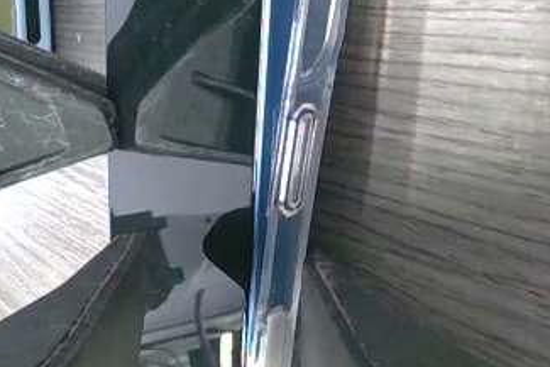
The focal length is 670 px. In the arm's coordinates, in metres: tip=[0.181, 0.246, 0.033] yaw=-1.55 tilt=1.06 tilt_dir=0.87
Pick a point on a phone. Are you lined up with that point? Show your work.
Phone: pixel (185, 63)
Spot straight below the gripper: (216, 260)
Gap right in the picture ~ -0.003 m
Gap up in the picture ~ 0.043 m
Picture right, in the arm's axes = (cos(yaw), sin(yaw)) = (cos(-1.55), sin(-1.55)) = (0.021, -1.000)
Picture up, in the arm's axes = (-sin(yaw), cos(yaw)) = (1.000, 0.021)
Move = gap right * picture right + gap up * picture up = -0.003 * (0.021, -1.000) + 0.043 * (1.000, 0.021) = (0.043, 0.004) m
New position = tip + move = (0.181, 0.246) + (0.043, 0.004) = (0.224, 0.250) m
Length of the move = sqrt(0.043**2 + 0.004**2) = 0.043 m
Lined up (within 0.02 m)? 0.043 >= 0.02, so no
